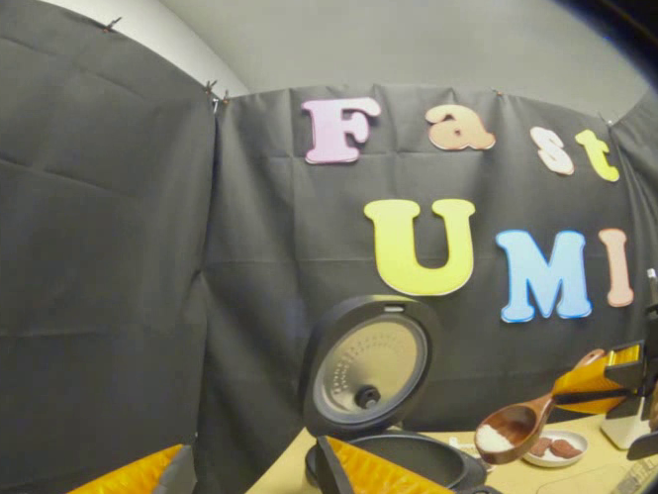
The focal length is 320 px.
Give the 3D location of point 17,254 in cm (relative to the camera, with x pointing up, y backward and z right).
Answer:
(1.1, -38.9, -58.9)

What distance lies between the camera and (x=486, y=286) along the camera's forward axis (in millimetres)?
898

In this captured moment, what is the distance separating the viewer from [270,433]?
2.910 ft

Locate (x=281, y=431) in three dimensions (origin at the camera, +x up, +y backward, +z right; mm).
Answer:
(-695, -885, -128)

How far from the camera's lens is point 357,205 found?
1022 millimetres

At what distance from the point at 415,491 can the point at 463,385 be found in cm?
92.0

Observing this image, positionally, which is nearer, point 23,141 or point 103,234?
point 23,141

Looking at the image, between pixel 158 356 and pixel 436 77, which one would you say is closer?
pixel 158 356

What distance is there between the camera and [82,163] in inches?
22.61

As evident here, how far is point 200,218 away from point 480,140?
42.63 inches

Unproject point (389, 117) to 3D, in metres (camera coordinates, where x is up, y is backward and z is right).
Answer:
(0.566, -1.120, 0.257)

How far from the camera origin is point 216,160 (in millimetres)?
1135

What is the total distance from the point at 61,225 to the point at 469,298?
110.5 centimetres

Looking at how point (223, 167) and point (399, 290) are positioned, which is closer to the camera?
point (399, 290)

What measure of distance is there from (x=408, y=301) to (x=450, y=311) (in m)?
0.503

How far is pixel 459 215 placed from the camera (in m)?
0.963

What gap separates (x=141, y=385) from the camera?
2.066ft

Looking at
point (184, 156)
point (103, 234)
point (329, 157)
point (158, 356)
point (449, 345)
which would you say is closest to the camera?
point (103, 234)

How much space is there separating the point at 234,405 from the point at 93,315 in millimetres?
608

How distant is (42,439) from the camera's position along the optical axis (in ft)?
1.039

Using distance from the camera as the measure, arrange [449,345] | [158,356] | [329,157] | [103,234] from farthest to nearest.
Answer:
[329,157]
[449,345]
[158,356]
[103,234]

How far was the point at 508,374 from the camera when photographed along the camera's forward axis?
82.6 cm

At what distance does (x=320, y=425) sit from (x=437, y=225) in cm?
75.6
